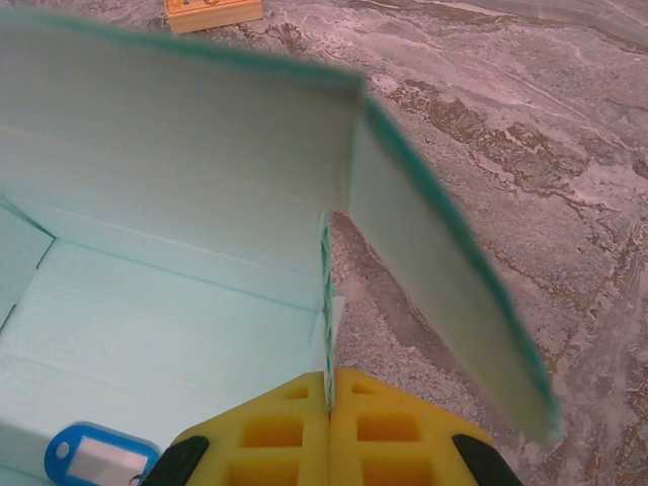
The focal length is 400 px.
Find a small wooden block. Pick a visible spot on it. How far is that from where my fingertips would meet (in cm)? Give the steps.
Where the fingertips would meet: pixel (329, 393), depth ≈ 9.3 cm
Small wooden block: pixel (189, 15), depth ≈ 24.7 cm
Forward = object depth - fingertip depth = 24.7 - 9.3 = 15.4 cm
Right of the fingertips ≈ -8.7 cm
Down from the fingertips ≈ -17.9 cm
Total distance = √(forward² + right² + down²) = √(15.4² + (-8.7)² + (-17.9)²) = 25.2 cm
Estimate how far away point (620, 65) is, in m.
0.260
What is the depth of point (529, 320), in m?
0.195
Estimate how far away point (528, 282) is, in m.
0.202
